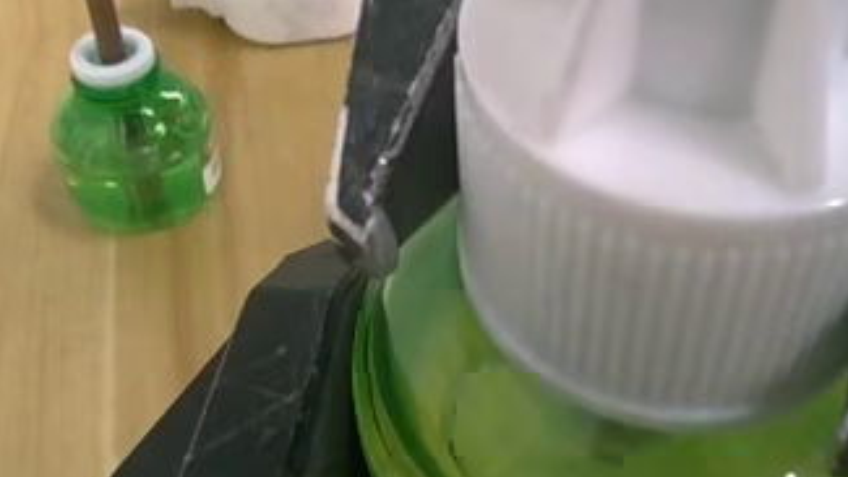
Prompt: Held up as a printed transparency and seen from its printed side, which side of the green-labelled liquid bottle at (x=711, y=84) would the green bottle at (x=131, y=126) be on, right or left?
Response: left

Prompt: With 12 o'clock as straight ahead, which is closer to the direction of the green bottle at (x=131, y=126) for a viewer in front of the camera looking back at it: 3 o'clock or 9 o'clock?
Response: 3 o'clock

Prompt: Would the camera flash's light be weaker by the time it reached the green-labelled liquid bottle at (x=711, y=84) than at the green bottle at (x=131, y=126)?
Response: no

